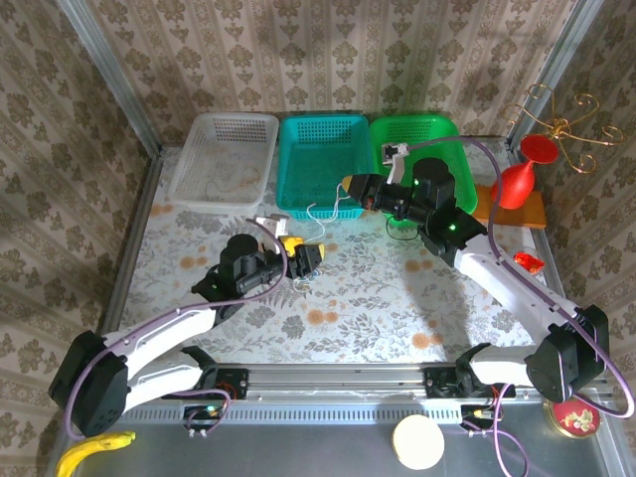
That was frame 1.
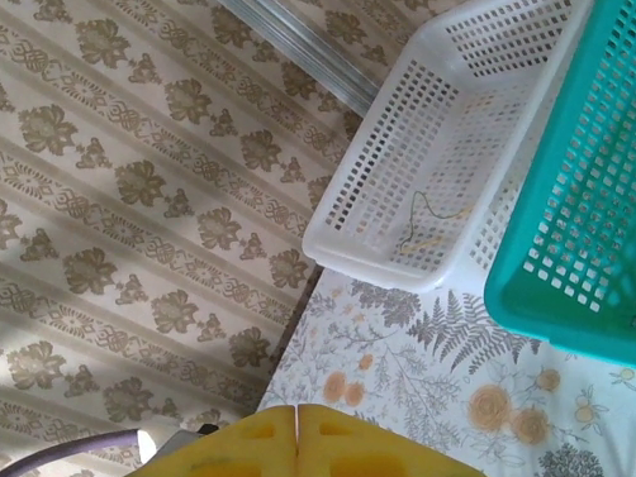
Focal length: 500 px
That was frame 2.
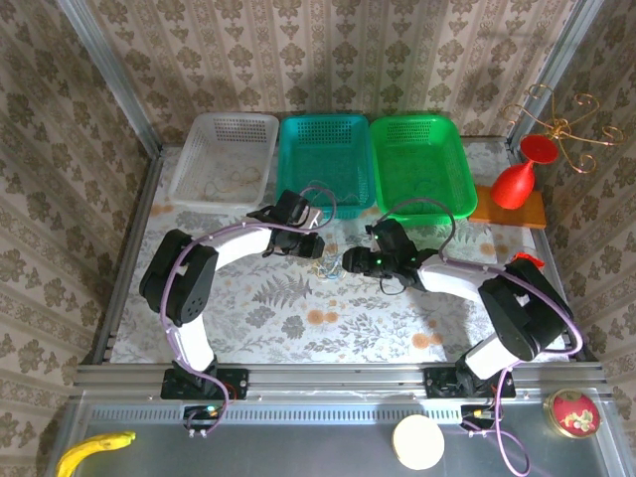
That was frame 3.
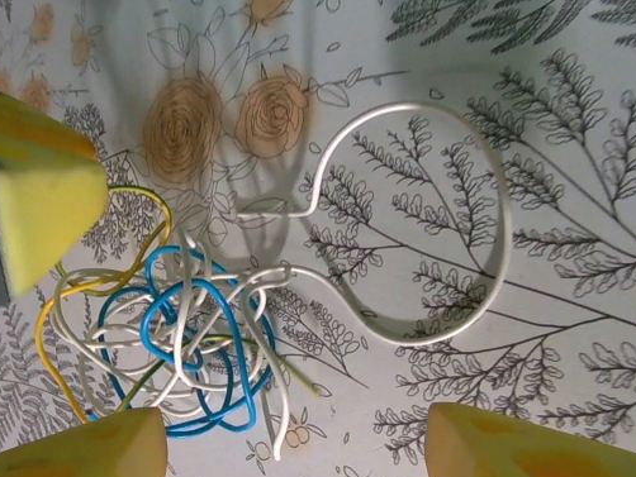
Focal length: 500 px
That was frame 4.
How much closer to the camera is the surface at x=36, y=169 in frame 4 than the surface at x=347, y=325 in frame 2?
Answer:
528 millimeters
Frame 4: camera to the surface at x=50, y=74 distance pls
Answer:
224 millimeters
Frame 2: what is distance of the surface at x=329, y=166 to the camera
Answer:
846 millimeters
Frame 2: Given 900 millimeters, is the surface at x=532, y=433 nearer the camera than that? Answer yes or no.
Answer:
yes
